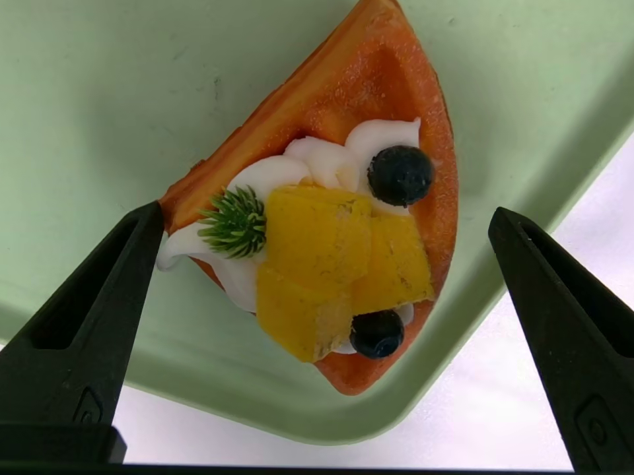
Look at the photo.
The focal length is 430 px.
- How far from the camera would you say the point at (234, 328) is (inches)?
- roughly 6.4 inches
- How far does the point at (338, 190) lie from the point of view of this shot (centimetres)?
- roughly 8.7 centimetres
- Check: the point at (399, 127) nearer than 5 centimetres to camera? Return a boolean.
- false
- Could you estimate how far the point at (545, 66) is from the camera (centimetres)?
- roughly 12.6 centimetres
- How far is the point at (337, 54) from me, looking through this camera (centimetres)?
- roughly 9.3 centimetres
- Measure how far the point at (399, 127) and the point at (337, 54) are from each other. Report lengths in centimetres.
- roughly 2.1 centimetres
